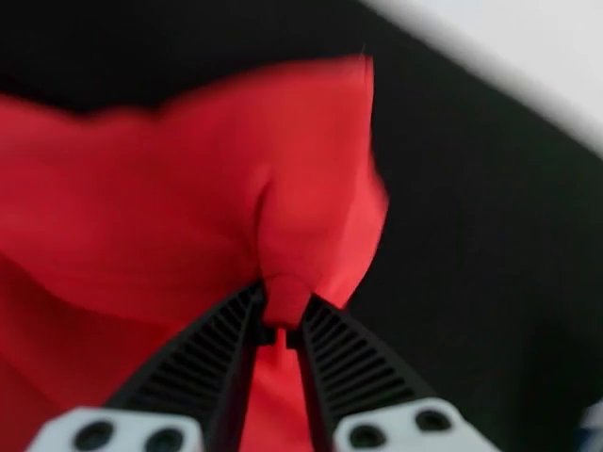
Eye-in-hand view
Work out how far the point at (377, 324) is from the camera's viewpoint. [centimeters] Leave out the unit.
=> 19.3
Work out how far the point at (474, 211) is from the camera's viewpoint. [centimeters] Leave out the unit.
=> 21.8
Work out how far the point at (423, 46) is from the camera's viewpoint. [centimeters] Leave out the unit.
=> 24.4
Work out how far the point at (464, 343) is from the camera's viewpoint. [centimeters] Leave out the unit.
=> 19.6
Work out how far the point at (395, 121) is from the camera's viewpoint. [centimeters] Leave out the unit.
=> 22.5
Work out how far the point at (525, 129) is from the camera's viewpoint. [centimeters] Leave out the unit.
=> 24.0
